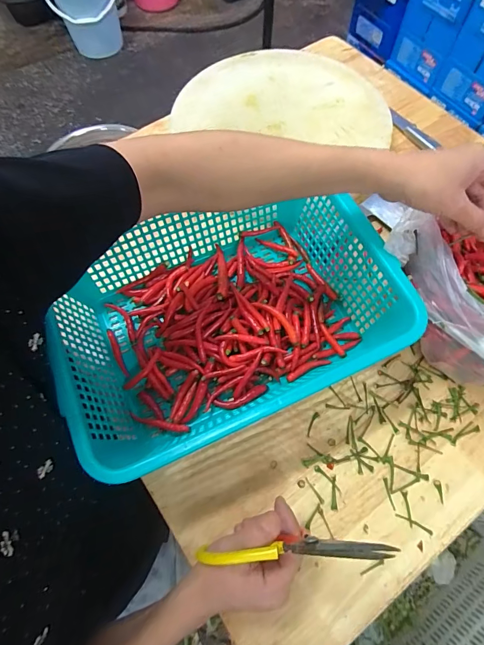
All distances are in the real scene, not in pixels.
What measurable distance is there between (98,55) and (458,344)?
7.580ft

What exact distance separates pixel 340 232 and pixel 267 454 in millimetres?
296

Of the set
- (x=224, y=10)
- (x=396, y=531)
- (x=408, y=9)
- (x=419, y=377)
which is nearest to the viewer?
(x=396, y=531)

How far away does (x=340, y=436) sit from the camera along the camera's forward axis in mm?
446

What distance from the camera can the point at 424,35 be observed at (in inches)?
49.03

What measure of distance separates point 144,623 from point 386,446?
319 millimetres

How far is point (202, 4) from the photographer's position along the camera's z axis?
2.126 metres

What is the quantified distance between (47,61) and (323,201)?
2.215m

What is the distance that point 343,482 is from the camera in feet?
1.399

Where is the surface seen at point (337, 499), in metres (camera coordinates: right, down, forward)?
(0.112, 0.207, 0.421)

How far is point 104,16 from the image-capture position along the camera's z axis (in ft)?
5.804

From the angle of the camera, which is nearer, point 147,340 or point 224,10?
point 147,340

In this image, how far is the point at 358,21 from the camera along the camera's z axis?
1412 millimetres

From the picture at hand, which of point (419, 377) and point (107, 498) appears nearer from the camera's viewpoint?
point (107, 498)

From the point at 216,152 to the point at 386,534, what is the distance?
17.29 inches

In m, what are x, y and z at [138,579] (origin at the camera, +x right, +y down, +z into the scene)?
(-0.138, 0.341, 0.478)

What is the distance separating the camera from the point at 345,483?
1.398 feet

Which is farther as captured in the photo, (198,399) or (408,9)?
(408,9)

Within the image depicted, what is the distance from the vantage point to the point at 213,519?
41.5 cm

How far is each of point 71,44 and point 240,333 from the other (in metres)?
2.287

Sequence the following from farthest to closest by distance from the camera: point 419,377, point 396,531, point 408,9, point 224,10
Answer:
point 224,10, point 408,9, point 419,377, point 396,531

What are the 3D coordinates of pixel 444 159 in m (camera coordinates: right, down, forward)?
(0.196, -0.158, 0.347)

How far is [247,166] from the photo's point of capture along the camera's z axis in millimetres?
335
